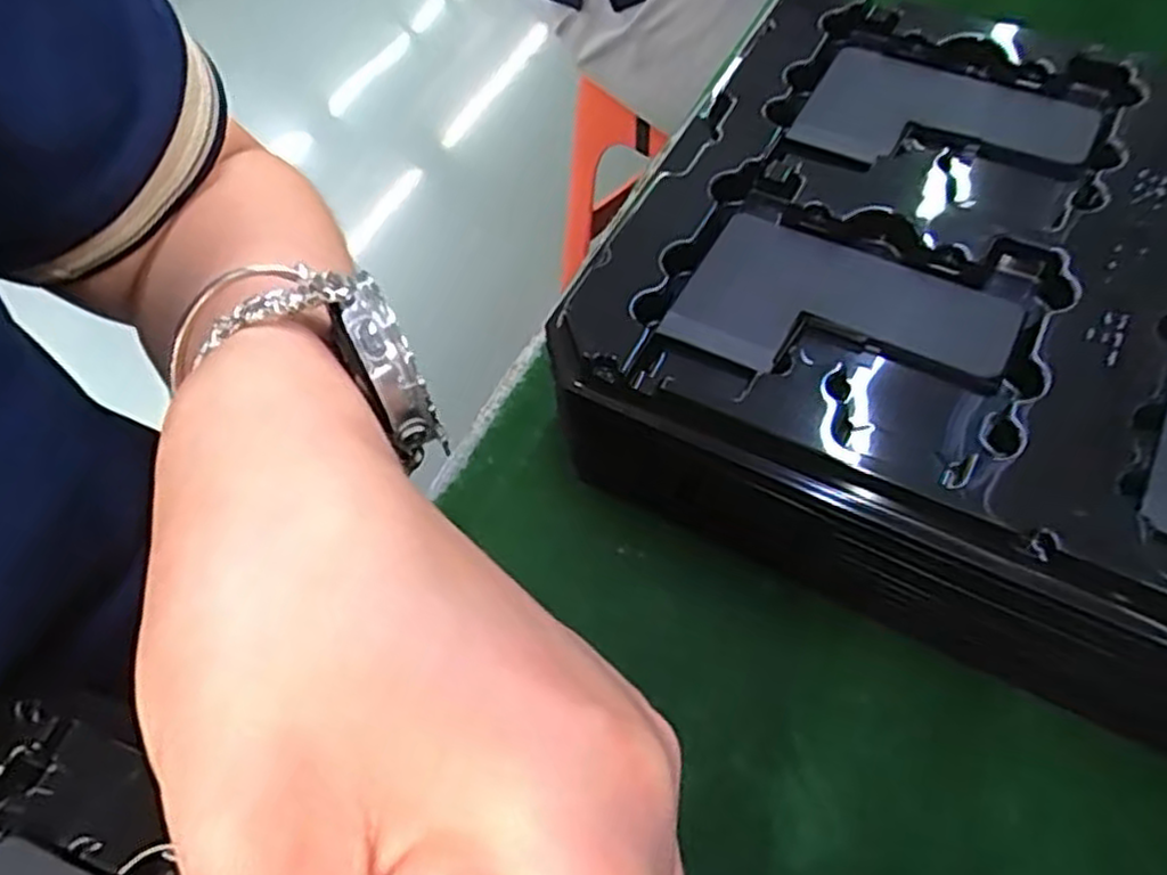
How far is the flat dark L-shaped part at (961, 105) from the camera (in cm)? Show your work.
Edge pixels: (813, 93), (1083, 162)
Physical span ~ 10.0 cm
Span in the image = sqrt((1083 - 813)**2 + (162 - 93)**2) = 279 px
Focal length ~ 820 px
Distance from the camera = focal length * physical span / span in the image = 820 * 10.0 / 279 = 29.4 cm
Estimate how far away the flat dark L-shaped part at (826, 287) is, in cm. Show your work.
Edge pixels: (693, 273), (1001, 375)
Physical span ~ 9.9 cm
Span in the image = sqrt((1001 - 693)**2 + (375 - 273)**2) = 324 px
Distance from the camera = focal length * physical span / span in the image = 820 * 9.9 / 324 = 25.1 cm
